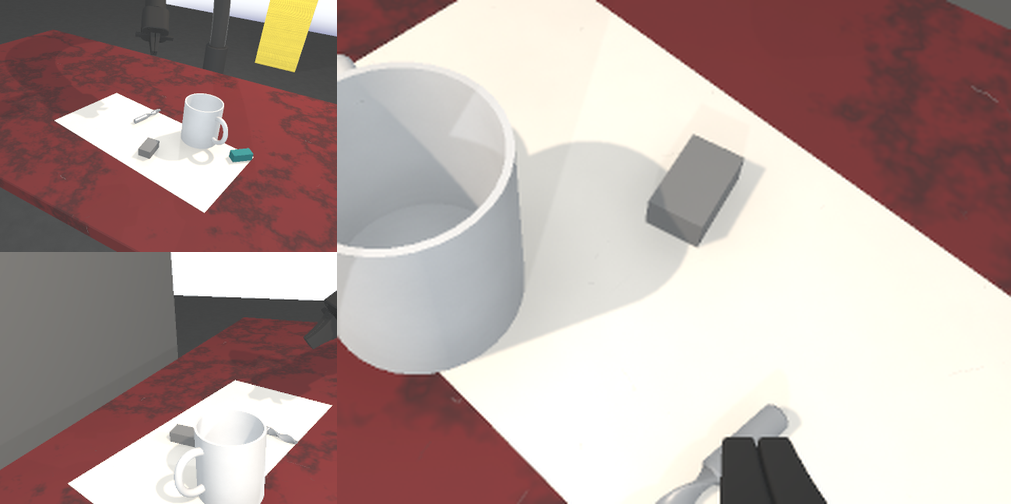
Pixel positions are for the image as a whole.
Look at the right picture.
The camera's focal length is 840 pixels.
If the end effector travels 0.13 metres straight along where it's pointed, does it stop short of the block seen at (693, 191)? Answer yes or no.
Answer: Yes.
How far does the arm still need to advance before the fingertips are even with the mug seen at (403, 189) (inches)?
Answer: 8.0
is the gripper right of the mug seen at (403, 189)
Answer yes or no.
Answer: Yes.
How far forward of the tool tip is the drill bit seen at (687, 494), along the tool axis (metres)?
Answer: 0.113
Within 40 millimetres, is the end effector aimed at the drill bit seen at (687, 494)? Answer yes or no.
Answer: No.
